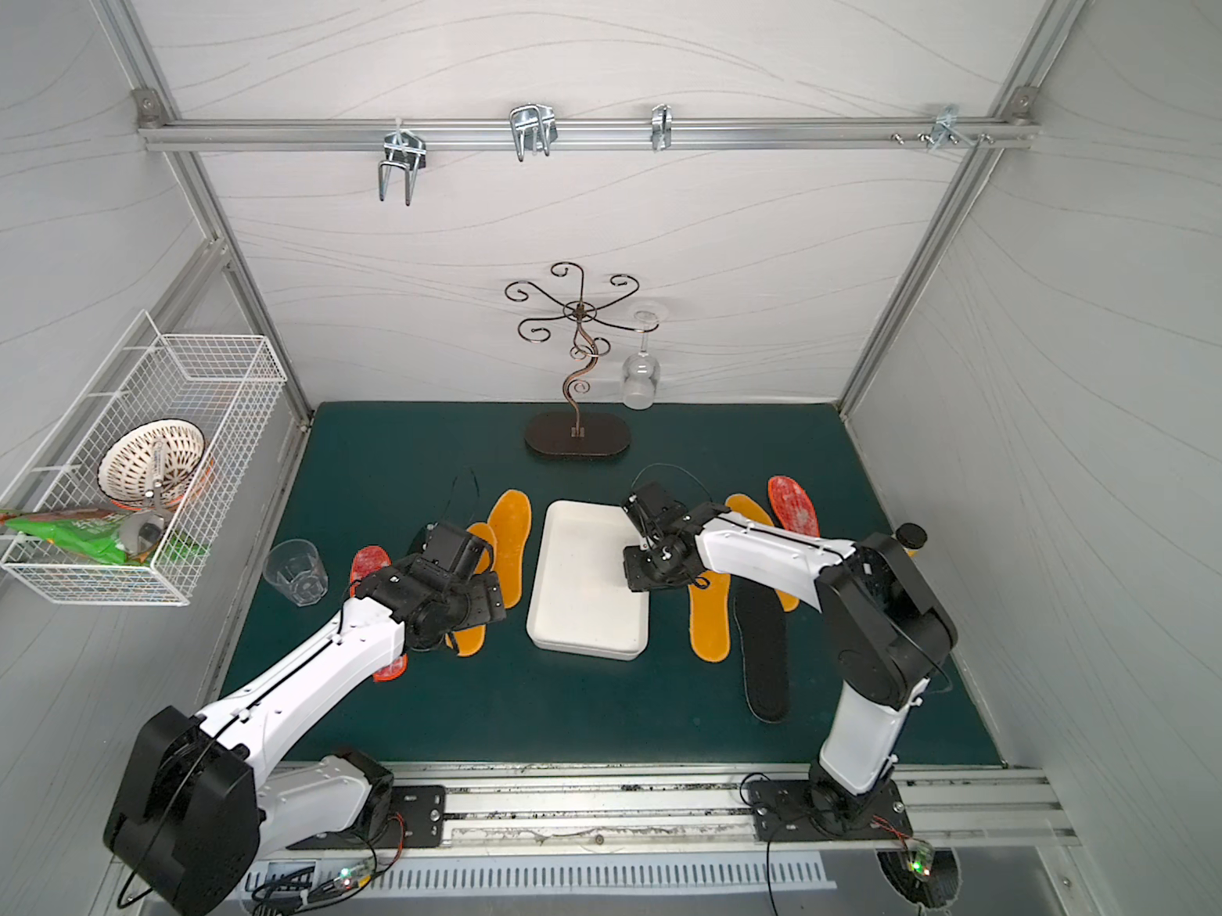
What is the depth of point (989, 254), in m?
0.886
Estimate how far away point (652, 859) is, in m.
0.725
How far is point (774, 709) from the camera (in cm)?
83.3
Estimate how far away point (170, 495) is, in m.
0.626
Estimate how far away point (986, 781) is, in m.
0.793
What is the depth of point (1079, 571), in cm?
72.7
